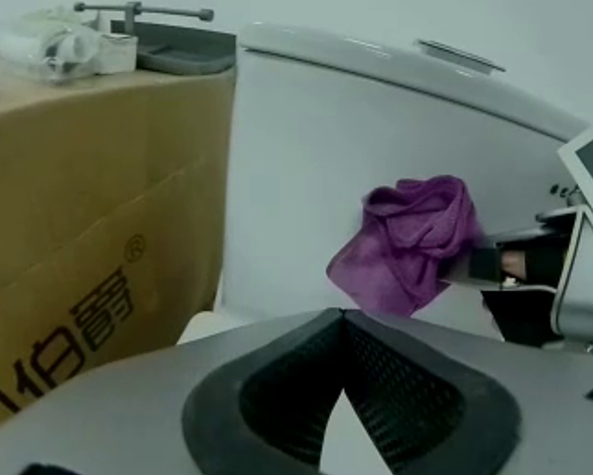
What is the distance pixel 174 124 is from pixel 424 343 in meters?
0.33

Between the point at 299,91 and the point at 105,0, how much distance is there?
546 mm

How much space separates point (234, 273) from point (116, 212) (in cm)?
14.2

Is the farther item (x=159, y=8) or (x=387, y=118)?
(x=159, y=8)

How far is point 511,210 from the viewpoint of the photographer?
0.20 m

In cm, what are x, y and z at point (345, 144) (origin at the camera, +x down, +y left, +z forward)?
(-7.2, -3.7, 20.5)

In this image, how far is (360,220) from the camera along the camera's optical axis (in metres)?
0.24

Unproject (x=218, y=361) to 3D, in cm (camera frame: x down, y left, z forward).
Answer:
(3.6, 2.3, 8.0)

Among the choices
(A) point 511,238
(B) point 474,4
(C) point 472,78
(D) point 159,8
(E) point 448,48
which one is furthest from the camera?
(D) point 159,8

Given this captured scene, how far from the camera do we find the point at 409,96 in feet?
0.56

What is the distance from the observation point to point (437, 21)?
274 mm

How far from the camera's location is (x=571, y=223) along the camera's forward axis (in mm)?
93

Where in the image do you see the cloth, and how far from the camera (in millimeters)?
(402, 245), 183 millimeters

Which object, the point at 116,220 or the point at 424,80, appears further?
the point at 116,220

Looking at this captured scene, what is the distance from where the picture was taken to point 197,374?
0.07 metres

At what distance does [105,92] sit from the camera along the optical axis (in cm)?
19.6

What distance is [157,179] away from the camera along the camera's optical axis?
31.7 cm

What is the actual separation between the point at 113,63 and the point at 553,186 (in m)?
0.51
